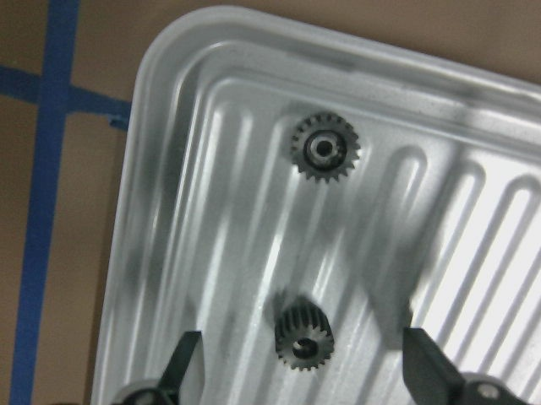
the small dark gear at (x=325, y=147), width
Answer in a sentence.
My estimate is 1.9cm.
